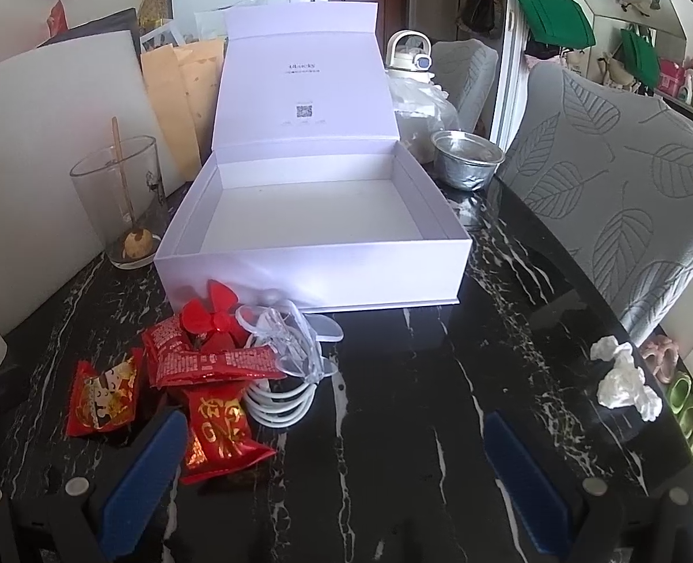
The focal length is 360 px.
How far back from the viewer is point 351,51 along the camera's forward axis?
430mm

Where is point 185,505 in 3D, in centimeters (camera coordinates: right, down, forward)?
(-8.6, 11.8, 14.7)

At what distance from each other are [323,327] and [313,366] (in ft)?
0.125

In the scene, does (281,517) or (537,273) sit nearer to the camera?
(281,517)

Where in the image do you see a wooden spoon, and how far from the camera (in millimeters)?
(121,167), 231 millimeters

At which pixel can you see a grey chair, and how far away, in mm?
(625,184), 361 mm

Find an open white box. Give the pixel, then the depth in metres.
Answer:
[314, 276], 0.237 metres

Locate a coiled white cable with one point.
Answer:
(280, 397)

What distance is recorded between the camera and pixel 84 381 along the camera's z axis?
0.555ft

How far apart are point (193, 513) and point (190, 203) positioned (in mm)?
250

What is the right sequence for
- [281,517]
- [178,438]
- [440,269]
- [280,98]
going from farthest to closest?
[280,98], [440,269], [281,517], [178,438]

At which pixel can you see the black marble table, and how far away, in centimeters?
(424,368), 22.3 centimeters

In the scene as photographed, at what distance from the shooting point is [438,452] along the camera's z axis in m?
0.178

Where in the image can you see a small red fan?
(214, 310)

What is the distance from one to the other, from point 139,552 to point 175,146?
44.5 cm

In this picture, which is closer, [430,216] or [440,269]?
[440,269]

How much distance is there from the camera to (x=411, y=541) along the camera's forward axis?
13.8 centimetres

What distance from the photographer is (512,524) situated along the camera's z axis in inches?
5.54

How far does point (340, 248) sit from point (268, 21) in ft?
1.392

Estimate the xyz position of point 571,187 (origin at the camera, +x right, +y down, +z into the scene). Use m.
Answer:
(0.339, -0.147, 0.445)

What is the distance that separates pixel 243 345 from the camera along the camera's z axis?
230 millimetres

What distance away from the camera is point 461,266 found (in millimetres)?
247

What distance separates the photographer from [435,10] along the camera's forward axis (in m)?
2.627
